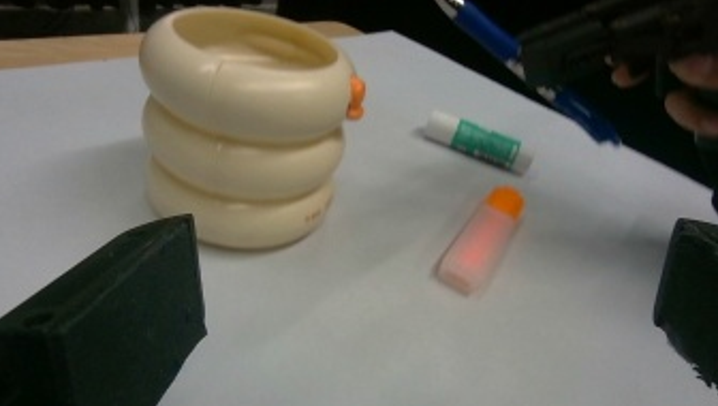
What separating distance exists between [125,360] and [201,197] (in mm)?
167

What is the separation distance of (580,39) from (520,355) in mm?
164

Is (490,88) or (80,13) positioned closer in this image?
(490,88)

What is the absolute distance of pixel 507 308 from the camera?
26.2 centimetres

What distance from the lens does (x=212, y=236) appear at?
236mm

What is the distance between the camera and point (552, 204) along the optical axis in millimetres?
375

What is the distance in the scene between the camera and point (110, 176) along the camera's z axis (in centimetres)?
27.5

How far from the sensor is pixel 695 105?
0.858 ft

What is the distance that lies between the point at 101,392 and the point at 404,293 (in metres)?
0.200

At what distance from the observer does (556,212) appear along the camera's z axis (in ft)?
1.198

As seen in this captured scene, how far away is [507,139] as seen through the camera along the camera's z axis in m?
0.398

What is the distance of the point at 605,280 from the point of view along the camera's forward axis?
0.306 metres

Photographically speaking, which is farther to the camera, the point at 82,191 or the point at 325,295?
the point at 82,191

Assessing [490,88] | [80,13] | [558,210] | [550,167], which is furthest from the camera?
[80,13]

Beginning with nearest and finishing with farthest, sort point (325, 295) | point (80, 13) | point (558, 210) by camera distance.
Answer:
point (325, 295), point (558, 210), point (80, 13)

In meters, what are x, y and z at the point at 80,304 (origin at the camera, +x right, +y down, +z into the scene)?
(-0.036, 0.013, 0.062)

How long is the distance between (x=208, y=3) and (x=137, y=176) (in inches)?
97.75

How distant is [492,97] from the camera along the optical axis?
551mm

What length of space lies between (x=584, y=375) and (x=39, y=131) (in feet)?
1.132

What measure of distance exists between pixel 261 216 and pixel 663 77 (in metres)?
0.228

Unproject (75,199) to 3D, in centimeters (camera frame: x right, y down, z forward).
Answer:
(-15.0, -0.2, 25.3)

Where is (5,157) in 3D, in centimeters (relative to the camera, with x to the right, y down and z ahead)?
(-19.5, -2.5, 26.7)

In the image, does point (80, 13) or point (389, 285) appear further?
point (80, 13)
